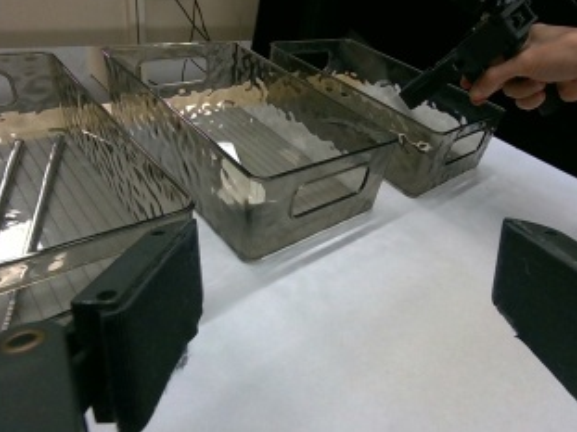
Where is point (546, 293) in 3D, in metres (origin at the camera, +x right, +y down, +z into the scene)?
(0.053, 0.016, 0.079)

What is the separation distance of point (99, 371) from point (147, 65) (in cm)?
43.1

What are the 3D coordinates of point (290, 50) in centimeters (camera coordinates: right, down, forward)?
(0.3, -22.0, 53.5)

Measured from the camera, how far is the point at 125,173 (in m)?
0.306

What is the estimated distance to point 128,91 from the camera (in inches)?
14.96

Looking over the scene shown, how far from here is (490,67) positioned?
1.181 ft

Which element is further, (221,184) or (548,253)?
(221,184)

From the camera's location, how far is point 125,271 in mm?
73

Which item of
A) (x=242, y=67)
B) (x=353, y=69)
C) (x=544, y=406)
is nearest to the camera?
(x=544, y=406)

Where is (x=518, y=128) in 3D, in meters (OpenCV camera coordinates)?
(0.512, -0.194, 0.857)

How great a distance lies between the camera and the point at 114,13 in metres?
1.454

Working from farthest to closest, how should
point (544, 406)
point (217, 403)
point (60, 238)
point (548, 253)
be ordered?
1. point (60, 238)
2. point (544, 406)
3. point (217, 403)
4. point (548, 253)

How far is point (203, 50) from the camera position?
46.7 centimetres

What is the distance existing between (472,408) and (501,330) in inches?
3.04

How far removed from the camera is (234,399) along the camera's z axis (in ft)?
0.729

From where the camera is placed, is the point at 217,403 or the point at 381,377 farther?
the point at 381,377

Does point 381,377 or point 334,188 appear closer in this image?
point 381,377

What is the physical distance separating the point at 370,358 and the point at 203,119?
0.335 metres

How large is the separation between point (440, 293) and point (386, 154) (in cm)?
12.3

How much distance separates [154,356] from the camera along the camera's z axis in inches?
2.90

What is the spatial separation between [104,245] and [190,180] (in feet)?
0.458

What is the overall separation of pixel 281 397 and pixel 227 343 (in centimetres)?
4.7

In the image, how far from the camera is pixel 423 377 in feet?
0.817
